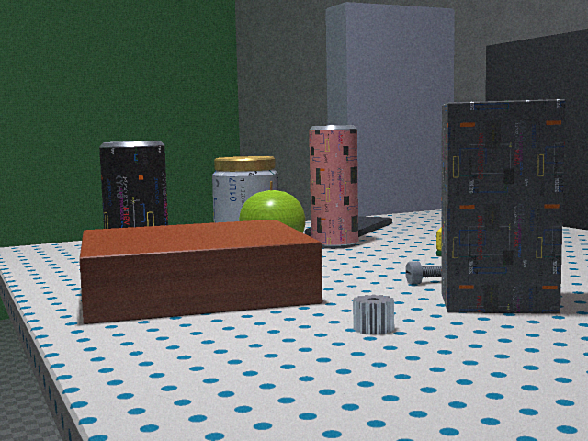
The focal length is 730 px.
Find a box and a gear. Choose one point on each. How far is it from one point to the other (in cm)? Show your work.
Box: pixel (503, 206), depth ≈ 50.2 cm
Gear: pixel (373, 314), depth ≈ 46.8 cm
Difference in the image plane ≈ 11.6 cm
Depth difference = 50.2 - 46.8 = 3.4 cm
Straight-line distance = √(difference in the image plane² + depth difference²) = √(11.6² + 3.4²) = 12.1 cm
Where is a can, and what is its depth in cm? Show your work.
Position in the image: (333, 186)
Edge pixels: (332, 126), (335, 248)
Apparent size = √((335 - 332)² + (248 - 126)²) = 122 px
True size ≈ 13.2 cm
Depth = focal length · true size / apparent size = 730 · 13.2 / 122 = 79.0 cm
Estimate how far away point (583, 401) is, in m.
0.35
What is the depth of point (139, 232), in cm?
61.6
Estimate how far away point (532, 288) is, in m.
0.51
